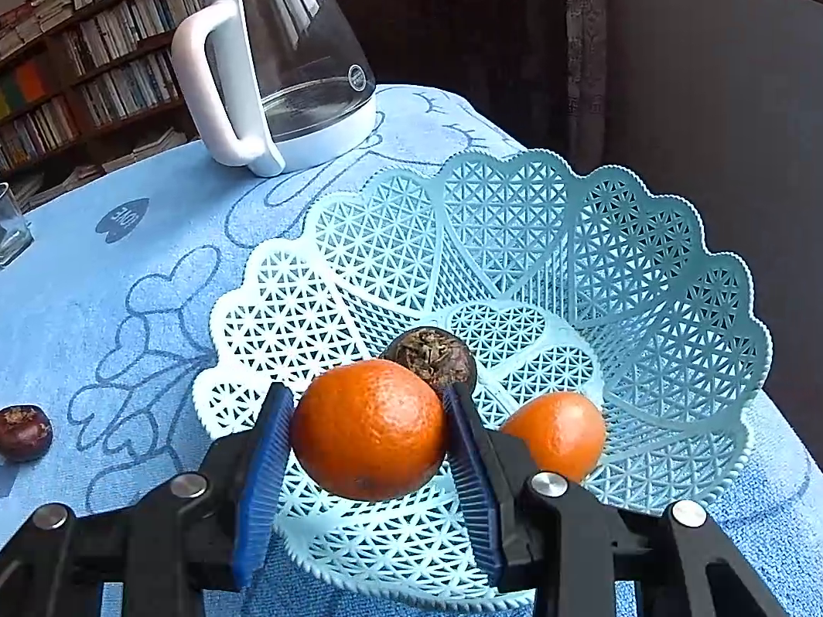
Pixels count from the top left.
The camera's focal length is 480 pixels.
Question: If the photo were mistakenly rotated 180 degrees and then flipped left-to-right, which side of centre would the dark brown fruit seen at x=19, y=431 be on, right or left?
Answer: Left.

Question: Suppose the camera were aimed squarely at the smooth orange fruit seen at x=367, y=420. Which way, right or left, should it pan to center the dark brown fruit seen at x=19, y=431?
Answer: Left.

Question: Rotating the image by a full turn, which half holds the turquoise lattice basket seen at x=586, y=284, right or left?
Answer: Right.

